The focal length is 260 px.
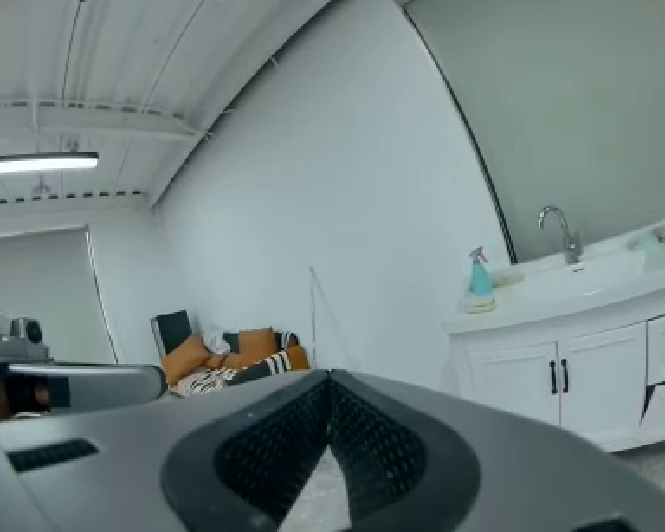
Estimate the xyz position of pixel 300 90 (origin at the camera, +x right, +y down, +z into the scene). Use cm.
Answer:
(-22.5, -119.9, 157.0)

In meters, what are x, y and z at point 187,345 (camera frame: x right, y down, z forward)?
(-1.493, 0.844, 2.492)

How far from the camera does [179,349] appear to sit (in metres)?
2.472

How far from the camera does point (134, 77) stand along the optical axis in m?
1.400

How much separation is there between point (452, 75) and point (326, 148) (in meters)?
0.860

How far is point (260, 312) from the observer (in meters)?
2.265

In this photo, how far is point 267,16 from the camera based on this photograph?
1320 mm

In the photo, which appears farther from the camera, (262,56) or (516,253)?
(262,56)

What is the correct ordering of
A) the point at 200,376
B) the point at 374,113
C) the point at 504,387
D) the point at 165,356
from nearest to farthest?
the point at 504,387 < the point at 374,113 < the point at 200,376 < the point at 165,356

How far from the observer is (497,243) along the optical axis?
1.086 meters

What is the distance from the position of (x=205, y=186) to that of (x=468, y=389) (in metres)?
2.769

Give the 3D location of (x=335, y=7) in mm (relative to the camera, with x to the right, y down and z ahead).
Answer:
(12, -1702, 1271)

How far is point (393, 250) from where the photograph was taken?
1.414 metres

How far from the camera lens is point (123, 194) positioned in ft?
10.145

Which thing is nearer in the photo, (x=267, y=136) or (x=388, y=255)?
(x=388, y=255)

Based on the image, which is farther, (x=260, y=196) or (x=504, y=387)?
(x=260, y=196)

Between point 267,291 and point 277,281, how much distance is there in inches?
7.04

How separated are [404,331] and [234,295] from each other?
170.5 cm

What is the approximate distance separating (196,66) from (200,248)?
6.095 feet

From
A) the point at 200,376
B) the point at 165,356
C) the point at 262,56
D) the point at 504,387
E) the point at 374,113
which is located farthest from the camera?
the point at 165,356

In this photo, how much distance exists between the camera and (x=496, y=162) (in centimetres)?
114.7

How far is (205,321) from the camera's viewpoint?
3032 millimetres

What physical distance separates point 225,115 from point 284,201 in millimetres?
1165
